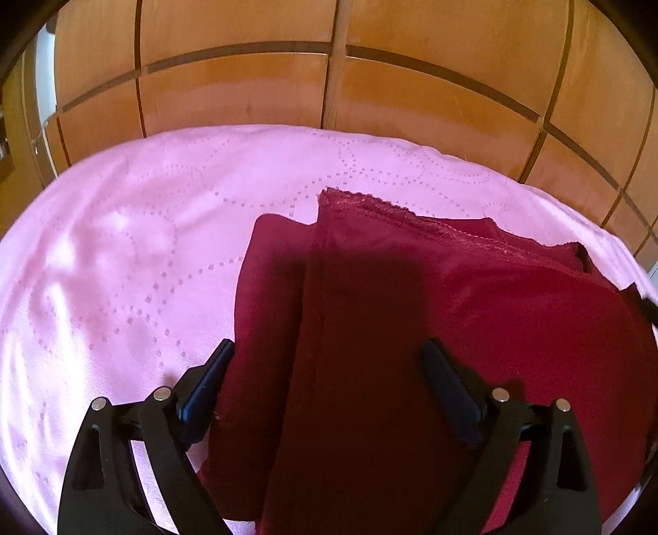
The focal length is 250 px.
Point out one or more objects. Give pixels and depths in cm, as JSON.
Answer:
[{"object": "dark red garment", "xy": [432, 321], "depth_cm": 12.0}, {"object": "pink quilted cover", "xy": [144, 255], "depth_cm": 14.5}]

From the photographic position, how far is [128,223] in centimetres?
16.2

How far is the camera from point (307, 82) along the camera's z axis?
0.307m

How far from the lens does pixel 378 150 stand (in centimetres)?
27.3

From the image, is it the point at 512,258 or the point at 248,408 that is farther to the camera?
the point at 512,258

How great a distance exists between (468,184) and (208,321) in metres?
0.300

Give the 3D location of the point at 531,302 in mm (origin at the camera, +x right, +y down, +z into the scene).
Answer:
(141, 18, 131)

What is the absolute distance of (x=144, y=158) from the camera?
22.9 centimetres

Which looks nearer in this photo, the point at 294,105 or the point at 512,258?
the point at 512,258

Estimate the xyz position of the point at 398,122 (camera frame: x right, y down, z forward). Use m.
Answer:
(0.117, -0.249, 0.345)

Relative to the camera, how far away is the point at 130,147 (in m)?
0.251

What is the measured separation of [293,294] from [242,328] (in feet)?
0.099

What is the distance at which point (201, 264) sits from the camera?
0.148 meters

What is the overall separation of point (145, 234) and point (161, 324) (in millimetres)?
88

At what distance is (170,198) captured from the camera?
189mm

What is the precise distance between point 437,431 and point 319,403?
0.052 metres

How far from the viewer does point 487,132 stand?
322mm
